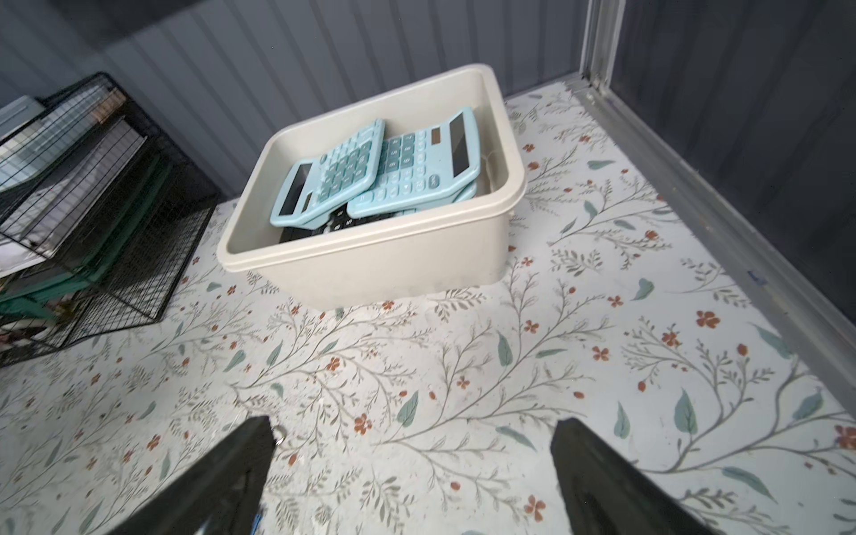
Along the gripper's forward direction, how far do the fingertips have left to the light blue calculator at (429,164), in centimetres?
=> Approx. 26.4 cm.
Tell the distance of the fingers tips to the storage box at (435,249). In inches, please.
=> The gap is 7.4 in.
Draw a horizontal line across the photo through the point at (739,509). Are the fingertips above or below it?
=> In the photo, the fingertips are above the point at (739,509).
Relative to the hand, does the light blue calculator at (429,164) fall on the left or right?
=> Right, as far as I can tell.
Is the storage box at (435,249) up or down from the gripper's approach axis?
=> For pointing at the storage box at (435,249), the required vertical shift in the gripper frame is down.
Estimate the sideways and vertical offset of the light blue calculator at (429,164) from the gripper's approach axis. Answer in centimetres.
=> Move 1.3 cm to the right and 3.3 cm up.
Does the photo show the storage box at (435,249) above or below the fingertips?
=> In the photo, the storage box at (435,249) is above the fingertips.
